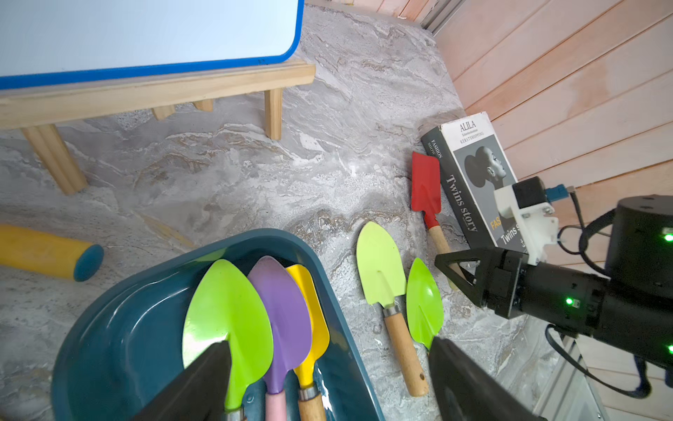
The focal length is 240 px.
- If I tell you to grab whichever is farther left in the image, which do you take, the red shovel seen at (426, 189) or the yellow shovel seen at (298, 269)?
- the yellow shovel
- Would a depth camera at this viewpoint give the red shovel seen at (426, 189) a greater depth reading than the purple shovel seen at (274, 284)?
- yes
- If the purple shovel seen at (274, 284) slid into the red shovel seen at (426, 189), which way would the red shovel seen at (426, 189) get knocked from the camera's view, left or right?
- right
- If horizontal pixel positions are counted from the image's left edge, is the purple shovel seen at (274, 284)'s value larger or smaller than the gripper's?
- smaller
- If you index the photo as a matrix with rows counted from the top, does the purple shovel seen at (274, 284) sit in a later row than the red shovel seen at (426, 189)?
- yes
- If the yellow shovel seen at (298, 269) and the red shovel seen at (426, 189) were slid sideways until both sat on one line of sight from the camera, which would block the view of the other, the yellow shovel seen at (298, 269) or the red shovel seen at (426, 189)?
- the yellow shovel
